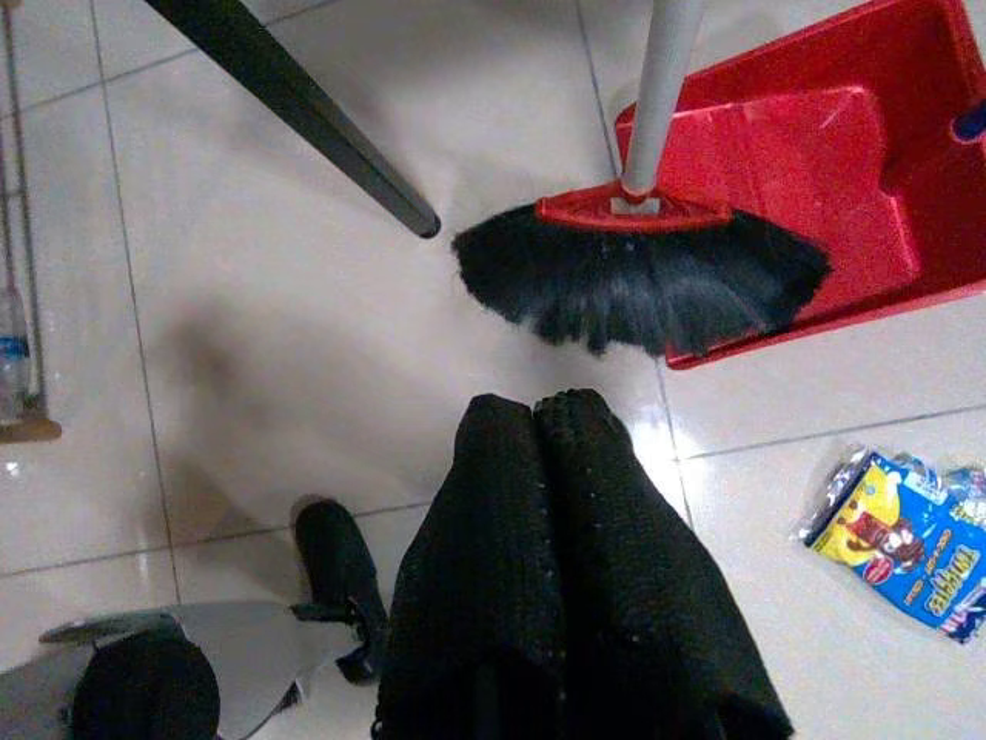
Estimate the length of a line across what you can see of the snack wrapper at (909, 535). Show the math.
Actual size ≈ 12.7 cm
Endpoints: (876, 591), (950, 468)
Size in pixels = √((950 - 876)² + (591 - 468)²) = 144 px
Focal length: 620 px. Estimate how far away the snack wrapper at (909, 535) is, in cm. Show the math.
Depth = focal length · actual size / size in pixels = 620 · 12.7 / 144 = 54.7 cm
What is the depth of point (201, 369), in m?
0.689
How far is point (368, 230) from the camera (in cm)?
64.6
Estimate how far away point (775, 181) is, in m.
0.575
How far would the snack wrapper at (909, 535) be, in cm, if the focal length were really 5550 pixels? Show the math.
Depth = focal length · actual size / size in pixels = 5550 · 12.7 / 144 = 489.5 cm
